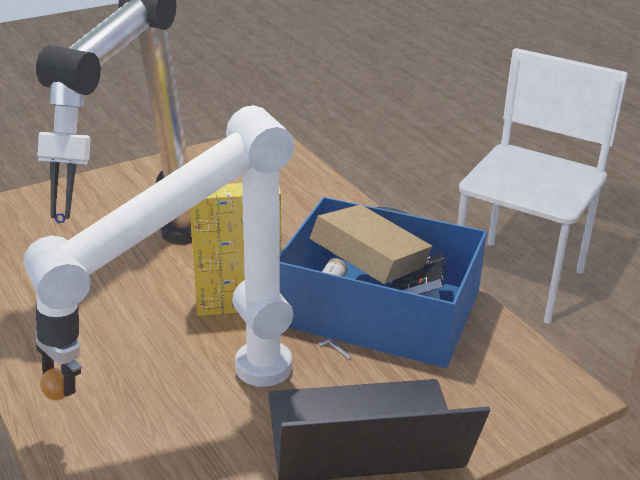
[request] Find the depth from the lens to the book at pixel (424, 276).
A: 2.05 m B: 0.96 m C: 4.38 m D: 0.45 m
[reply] A: 2.05 m
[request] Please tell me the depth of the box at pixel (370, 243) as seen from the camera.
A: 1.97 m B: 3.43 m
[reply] A: 1.97 m
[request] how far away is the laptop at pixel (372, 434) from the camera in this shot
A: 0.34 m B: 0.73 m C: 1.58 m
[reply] C: 1.58 m
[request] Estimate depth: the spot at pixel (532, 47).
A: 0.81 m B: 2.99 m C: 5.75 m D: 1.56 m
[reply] C: 5.75 m
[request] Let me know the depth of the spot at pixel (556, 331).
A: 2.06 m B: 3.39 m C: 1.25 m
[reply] B: 3.39 m
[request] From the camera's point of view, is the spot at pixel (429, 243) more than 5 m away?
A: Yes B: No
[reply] B: No
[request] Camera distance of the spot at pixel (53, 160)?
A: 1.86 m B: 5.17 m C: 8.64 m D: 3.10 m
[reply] A: 1.86 m
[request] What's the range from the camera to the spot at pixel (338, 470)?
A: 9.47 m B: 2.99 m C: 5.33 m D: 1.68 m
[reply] D: 1.68 m
